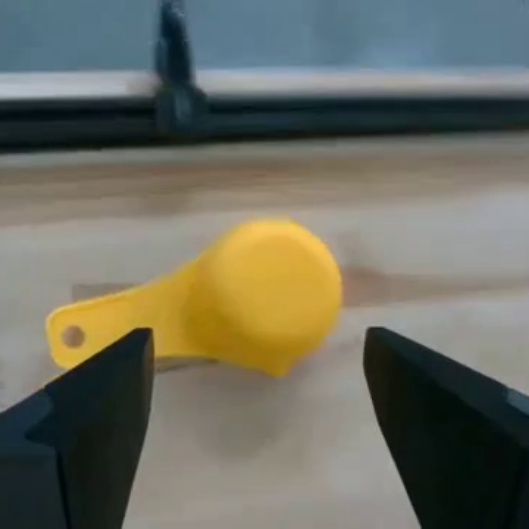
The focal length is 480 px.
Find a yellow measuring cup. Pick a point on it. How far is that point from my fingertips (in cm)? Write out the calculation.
Where the fingertips would meet: pixel (266, 351), depth ≈ 11.0 cm
Yellow measuring cup: pixel (249, 300), depth ≈ 20.1 cm
Ahead = object depth - fingertip depth = 20.1 - 11.0 = 9.1 cm
Right of the fingertips ≈ 0.1 cm
Down from the fingertips ≈ -0.6 cm
Straight-line distance = √(ahead² + right² + down²) = √(9.1² + 0.1² + (-0.6)²) = 9.1 cm
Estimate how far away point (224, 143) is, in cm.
26.0
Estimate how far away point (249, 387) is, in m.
0.235
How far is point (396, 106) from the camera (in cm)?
27.2
